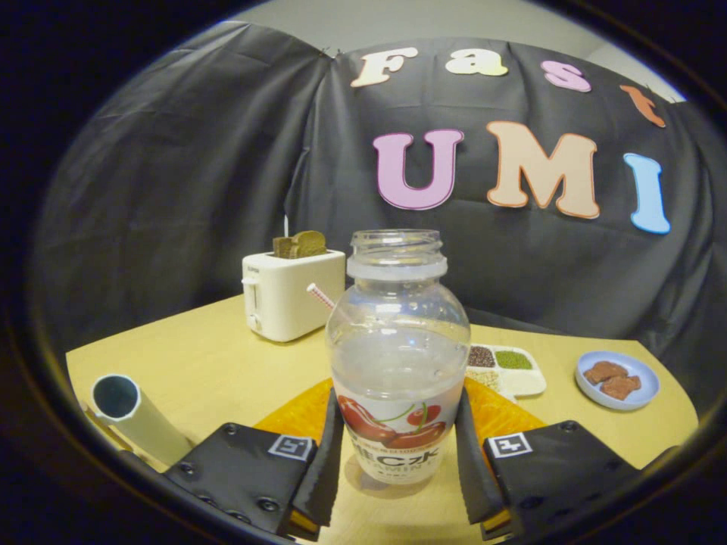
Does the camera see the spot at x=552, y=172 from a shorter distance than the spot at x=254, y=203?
yes

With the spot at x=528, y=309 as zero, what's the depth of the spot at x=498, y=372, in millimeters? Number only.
-297

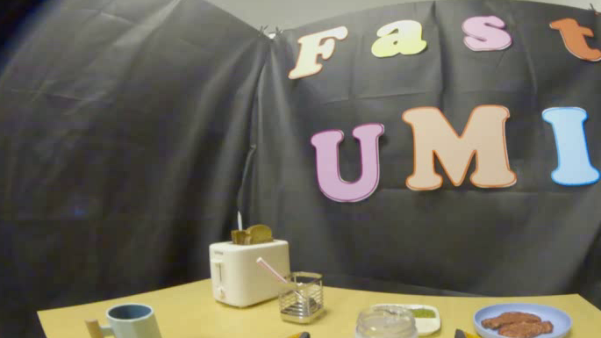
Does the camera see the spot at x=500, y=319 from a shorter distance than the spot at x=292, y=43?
yes

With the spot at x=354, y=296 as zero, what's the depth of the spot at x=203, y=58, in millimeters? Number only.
624

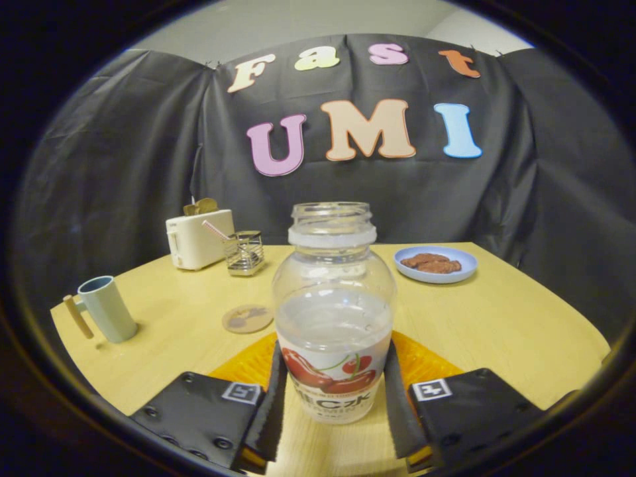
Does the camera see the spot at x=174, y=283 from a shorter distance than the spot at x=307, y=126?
yes

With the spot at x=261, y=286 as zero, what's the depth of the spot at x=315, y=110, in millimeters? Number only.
373

